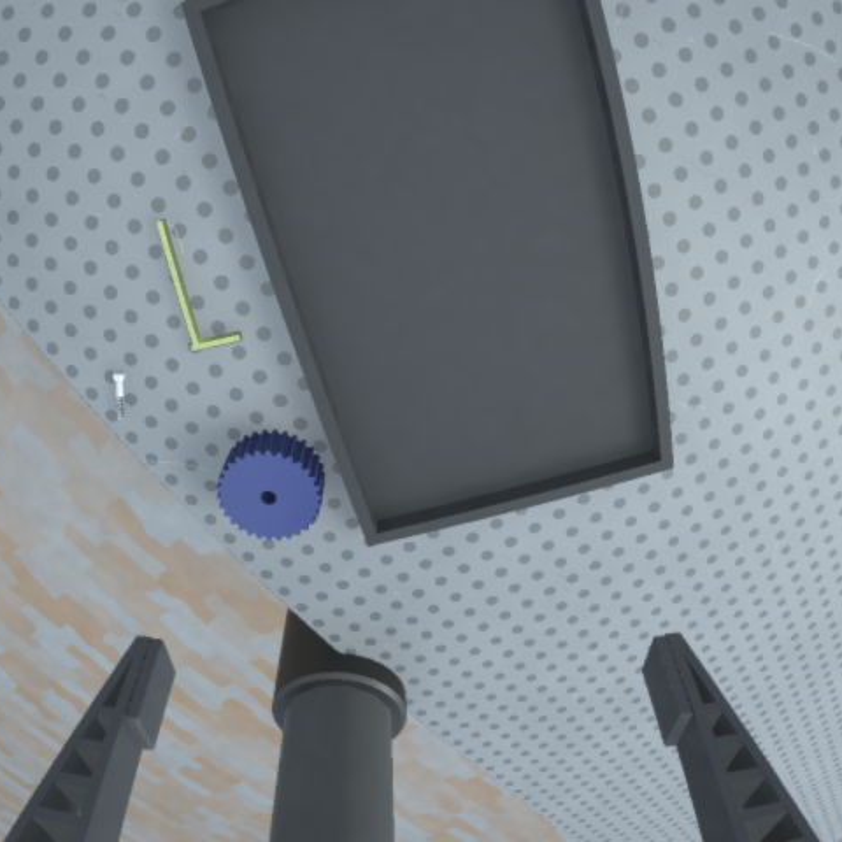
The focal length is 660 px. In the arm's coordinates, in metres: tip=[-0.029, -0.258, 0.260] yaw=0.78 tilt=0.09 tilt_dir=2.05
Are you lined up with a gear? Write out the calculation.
Gear: at (271, 485)
Where the gripper would land: (394, 308)
Offset right in the image: about -0.061 m
Offset up in the image: about -0.082 m
Image right, in the arm's axes = (cos(yaw), sin(yaw)) = (cos(0.78), sin(0.78)) = (0.711, 0.703)
Image up, in the arm's axes = (-sin(yaw), cos(yaw)) = (-0.703, 0.711)
Move = offset right * image right + offset up * image up = -0.061 * (0.711, 0.703) + (-0.082) * (-0.703, 0.711) = (0.014, -0.101) m
Target = tip + move = (-0.029, -0.258) + (0.014, -0.101) = (-0.015, -0.359) m
Length of the move = sqrt(0.014^2 + (-0.101)^2) = 0.102 m
Lined up (within 0.02 m)? 0.102 >= 0.02, so no
